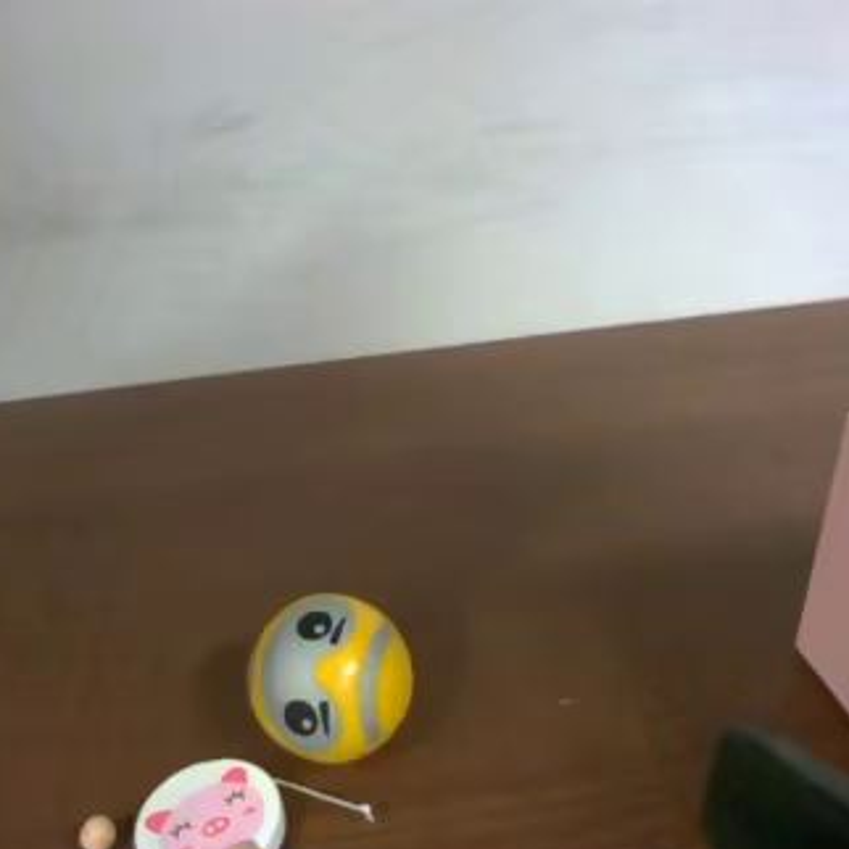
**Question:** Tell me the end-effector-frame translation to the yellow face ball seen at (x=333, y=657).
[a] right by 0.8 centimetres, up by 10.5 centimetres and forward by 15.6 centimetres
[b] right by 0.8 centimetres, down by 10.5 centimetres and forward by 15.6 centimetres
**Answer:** [b] right by 0.8 centimetres, down by 10.5 centimetres and forward by 15.6 centimetres

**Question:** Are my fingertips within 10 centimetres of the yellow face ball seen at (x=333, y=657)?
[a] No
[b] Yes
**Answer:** [a] No

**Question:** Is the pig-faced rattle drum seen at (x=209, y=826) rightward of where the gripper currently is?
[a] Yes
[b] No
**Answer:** [b] No

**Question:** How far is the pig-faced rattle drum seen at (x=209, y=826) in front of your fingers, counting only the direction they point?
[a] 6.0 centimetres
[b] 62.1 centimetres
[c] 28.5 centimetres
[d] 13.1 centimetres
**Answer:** [d] 13.1 centimetres

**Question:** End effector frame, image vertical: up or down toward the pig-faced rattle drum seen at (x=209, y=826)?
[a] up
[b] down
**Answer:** [b] down

